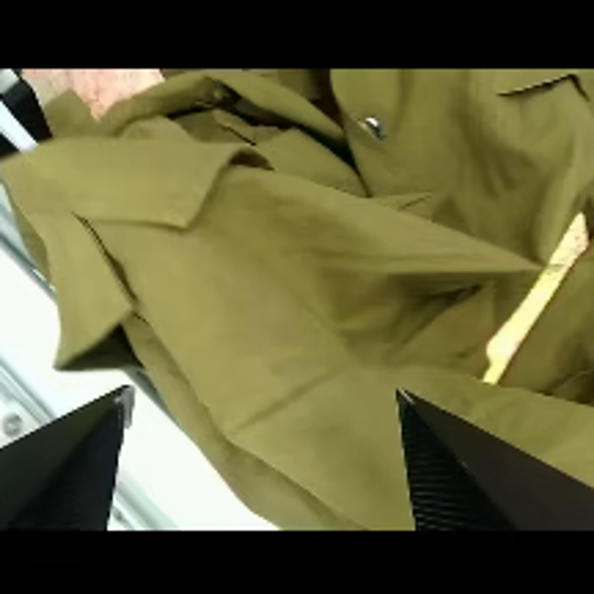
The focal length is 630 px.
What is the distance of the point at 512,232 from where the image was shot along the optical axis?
0.434 m

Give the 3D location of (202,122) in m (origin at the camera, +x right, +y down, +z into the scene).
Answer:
(-0.077, -0.142, 0.517)

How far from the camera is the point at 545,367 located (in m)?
0.424

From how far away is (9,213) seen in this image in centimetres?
58.9

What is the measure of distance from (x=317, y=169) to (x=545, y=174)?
153mm

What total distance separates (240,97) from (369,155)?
0.118 meters

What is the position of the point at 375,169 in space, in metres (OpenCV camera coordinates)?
(0.056, -0.092, 0.465)

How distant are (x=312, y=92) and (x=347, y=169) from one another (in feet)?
0.231

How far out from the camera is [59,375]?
558 millimetres

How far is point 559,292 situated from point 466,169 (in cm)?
10.4

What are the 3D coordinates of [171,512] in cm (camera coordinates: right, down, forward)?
(-10.4, 18.1, 51.3)

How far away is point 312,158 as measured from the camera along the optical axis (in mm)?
475

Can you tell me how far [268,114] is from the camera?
0.501 metres

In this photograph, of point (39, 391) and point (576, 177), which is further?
point (39, 391)

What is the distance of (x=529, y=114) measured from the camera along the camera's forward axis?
0.421m

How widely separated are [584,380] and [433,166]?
6.91 inches

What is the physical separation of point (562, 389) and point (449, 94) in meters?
0.210

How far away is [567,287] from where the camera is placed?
0.425 meters

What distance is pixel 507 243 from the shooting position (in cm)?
43.7
